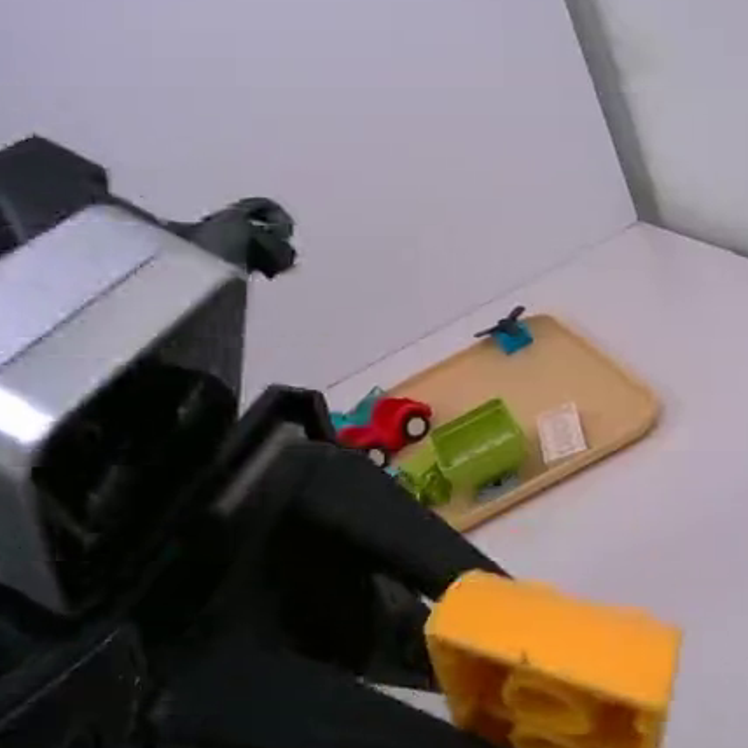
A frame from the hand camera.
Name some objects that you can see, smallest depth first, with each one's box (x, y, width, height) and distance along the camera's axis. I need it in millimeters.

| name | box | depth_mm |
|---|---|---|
| wooden tray | [390, 315, 269, 216] | 535 |
| blue toy propeller | [475, 306, 58, 49] | 690 |

